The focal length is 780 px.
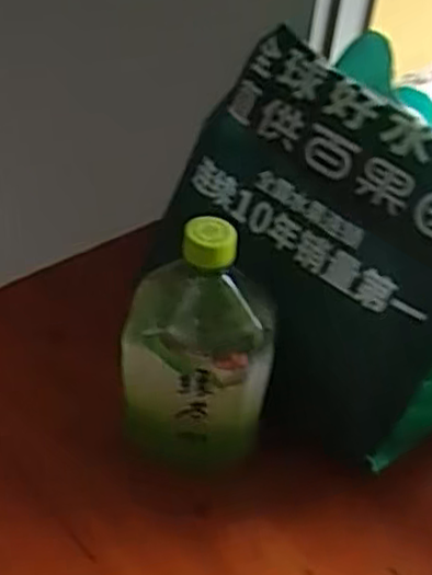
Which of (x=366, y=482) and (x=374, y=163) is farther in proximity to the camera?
(x=366, y=482)

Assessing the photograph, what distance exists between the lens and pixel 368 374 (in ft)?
1.798

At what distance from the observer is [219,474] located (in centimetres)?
57.4

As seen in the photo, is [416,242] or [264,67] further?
[264,67]

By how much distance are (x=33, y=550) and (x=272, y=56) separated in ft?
1.259

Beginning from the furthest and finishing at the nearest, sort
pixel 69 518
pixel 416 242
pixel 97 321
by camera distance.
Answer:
pixel 97 321
pixel 69 518
pixel 416 242

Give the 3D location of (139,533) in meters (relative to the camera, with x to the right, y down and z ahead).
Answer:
(-0.055, 0.176, 0.544)

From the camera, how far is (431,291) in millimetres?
503

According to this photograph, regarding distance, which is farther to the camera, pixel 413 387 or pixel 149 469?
pixel 149 469

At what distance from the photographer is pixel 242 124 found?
0.576 metres

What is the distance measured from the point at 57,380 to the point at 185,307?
16.0 cm

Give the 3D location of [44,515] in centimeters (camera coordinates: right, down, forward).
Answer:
(-12.5, 16.6, 55.9)

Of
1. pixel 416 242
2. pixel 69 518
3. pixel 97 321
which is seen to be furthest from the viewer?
pixel 97 321

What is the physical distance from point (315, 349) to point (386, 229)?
10.6cm

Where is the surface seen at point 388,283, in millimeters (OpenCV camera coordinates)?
(113, -3, 510)

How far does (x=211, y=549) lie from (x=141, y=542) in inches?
1.95

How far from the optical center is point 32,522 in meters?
0.553

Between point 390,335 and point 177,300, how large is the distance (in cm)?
15.2

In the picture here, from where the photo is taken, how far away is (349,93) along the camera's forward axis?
513mm

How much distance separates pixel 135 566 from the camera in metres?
0.524

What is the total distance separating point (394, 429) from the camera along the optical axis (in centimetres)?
54.1

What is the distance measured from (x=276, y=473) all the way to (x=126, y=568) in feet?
0.422

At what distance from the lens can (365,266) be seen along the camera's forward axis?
0.516 meters
